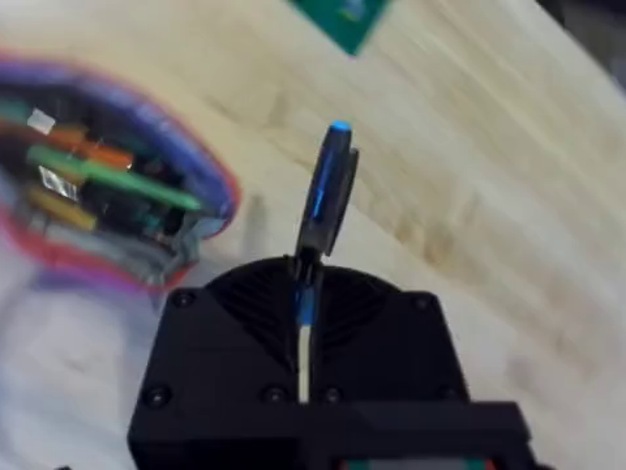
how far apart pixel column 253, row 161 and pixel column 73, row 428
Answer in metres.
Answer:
around 0.224 metres
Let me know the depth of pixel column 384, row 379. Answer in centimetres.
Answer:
around 12.8 centimetres
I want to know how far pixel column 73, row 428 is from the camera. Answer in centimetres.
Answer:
around 30.9 centimetres
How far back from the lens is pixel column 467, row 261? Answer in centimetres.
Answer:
around 45.5 centimetres
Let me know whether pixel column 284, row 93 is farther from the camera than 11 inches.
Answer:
yes
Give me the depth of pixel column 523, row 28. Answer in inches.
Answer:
around 19.9 inches
